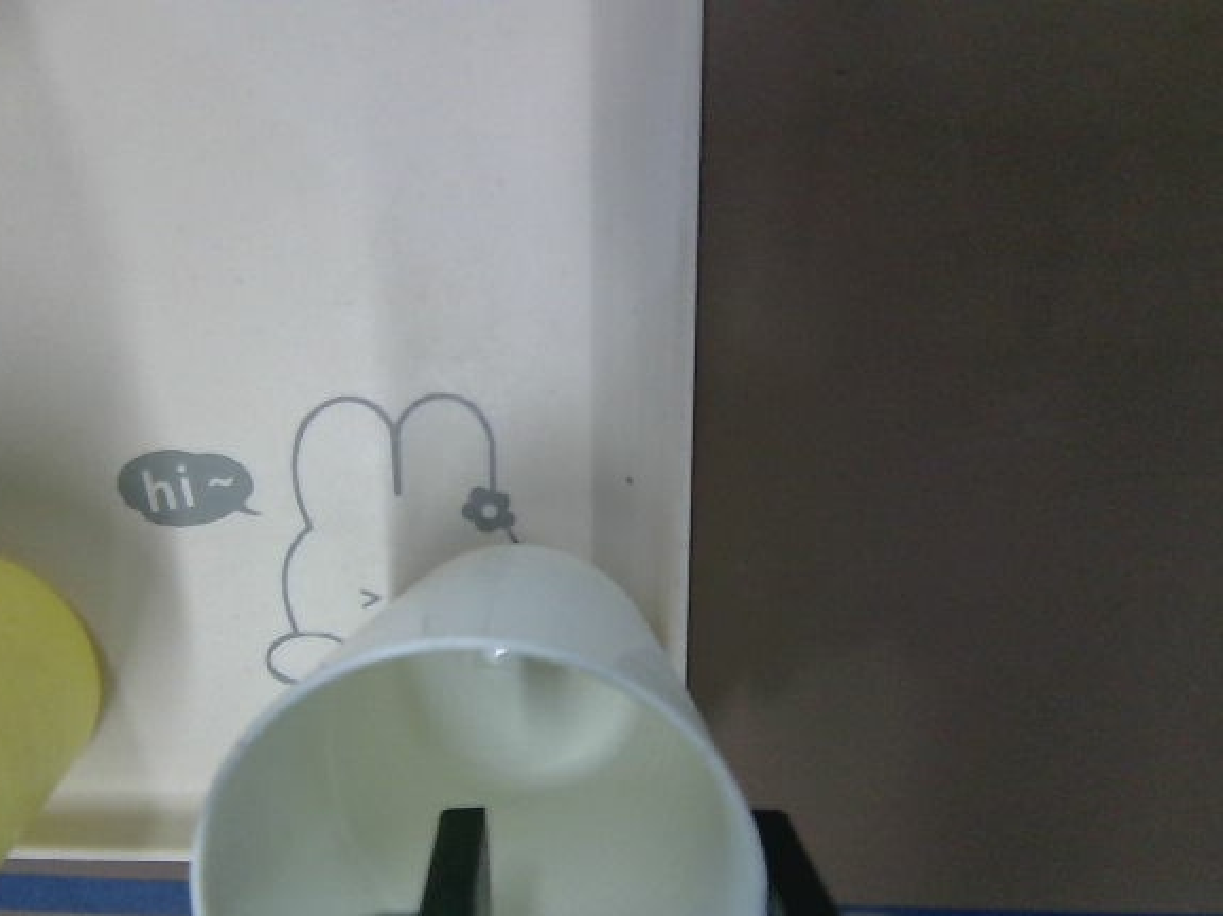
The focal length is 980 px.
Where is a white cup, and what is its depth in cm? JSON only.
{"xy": [503, 702], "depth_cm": 21.5}
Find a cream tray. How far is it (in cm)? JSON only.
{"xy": [79, 319], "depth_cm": 19.8}
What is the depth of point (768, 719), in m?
0.21
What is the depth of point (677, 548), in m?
0.20
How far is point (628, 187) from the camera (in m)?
0.19
